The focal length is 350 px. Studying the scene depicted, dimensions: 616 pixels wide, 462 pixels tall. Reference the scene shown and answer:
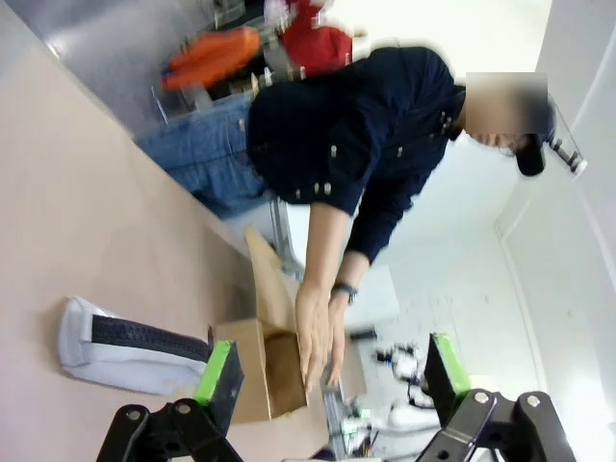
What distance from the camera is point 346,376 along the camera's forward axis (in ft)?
7.154

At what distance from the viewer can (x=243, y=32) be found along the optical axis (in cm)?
182.5

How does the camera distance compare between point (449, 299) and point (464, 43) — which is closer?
point (464, 43)

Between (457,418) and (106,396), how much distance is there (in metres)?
0.375

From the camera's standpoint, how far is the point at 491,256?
330.4 cm

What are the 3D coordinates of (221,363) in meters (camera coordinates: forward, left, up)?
(0.118, 0.031, -0.046)

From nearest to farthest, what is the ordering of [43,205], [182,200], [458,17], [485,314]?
[43,205], [182,200], [458,17], [485,314]

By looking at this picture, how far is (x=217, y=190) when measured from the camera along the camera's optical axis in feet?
2.747

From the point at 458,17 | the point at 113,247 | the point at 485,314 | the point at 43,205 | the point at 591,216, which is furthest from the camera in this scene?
the point at 485,314

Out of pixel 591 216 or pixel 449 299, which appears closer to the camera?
pixel 591 216

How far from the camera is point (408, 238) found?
3.393 m

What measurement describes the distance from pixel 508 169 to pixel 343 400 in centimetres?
220.5

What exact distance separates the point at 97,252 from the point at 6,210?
0.450 feet

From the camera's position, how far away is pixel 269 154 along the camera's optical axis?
30.69 inches

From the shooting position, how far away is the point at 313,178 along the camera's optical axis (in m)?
0.788

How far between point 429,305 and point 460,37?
255.8 cm

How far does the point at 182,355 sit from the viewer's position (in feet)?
1.157

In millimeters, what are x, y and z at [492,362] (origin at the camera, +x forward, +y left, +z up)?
(2952, -1810, -1241)

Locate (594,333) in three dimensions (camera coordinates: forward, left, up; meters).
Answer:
(1.856, -2.085, -0.709)

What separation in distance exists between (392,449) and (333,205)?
2988mm

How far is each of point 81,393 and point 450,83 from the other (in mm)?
848

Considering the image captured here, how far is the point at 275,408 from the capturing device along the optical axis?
2.414 feet

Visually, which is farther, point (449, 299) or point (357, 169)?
point (449, 299)
